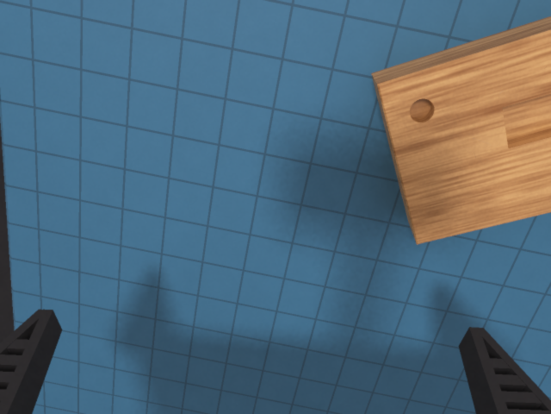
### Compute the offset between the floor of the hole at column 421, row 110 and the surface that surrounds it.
0.5 centimetres

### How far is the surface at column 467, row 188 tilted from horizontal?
0°

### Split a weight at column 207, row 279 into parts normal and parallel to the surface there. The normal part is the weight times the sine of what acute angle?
90°

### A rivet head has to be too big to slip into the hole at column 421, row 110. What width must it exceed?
0.8 centimetres

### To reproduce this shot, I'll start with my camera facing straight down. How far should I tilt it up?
26°

